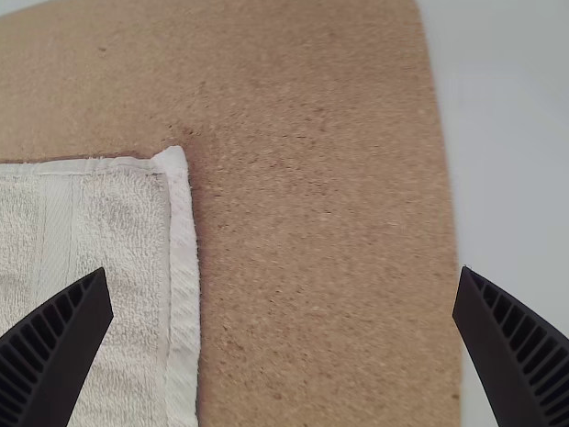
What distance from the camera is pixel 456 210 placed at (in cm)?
22.0

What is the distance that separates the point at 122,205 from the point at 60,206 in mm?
38

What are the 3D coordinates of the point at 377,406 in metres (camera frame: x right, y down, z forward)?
(0.039, 0.082, 0.198)

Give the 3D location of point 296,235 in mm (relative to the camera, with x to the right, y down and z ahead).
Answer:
(5, 10, 220)

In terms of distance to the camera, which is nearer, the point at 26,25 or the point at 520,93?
the point at 520,93

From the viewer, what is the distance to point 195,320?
0.213m

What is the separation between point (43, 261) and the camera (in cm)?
22.7

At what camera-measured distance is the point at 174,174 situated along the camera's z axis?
23.1cm

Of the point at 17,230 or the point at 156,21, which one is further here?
the point at 156,21

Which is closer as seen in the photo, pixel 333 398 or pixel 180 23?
pixel 333 398

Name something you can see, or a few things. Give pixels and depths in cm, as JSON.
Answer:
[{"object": "towel", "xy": [108, 239], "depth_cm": 22.5}]

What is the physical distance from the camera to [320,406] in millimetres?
200

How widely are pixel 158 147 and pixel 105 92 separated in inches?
2.01

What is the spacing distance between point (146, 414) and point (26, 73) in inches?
8.34

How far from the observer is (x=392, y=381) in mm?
200

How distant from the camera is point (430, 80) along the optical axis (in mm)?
237

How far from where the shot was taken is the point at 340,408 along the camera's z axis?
19.9 cm

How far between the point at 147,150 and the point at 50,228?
0.211 ft
